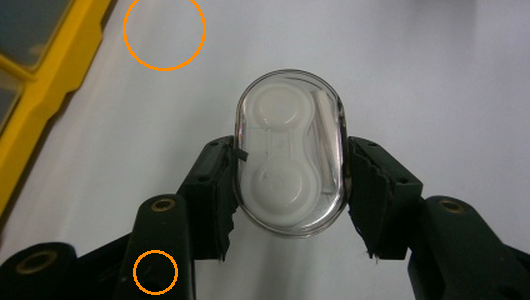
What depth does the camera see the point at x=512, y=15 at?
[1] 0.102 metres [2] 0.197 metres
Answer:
2
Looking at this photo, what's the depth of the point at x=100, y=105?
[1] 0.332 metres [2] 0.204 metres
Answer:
2
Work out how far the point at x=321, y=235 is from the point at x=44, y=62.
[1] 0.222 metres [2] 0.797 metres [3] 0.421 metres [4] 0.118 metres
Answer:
1
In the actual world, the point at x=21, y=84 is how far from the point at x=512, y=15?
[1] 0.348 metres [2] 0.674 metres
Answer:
1
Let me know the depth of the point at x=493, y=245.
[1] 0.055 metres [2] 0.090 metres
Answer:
1
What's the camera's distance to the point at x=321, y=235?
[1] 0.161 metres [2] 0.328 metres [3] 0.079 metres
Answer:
1
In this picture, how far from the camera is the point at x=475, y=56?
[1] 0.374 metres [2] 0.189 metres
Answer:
2
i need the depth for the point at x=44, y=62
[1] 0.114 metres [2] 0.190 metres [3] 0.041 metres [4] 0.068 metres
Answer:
2
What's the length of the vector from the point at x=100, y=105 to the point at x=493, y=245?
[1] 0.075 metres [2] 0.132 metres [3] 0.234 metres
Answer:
3
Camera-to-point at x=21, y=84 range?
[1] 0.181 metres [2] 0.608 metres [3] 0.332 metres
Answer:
1
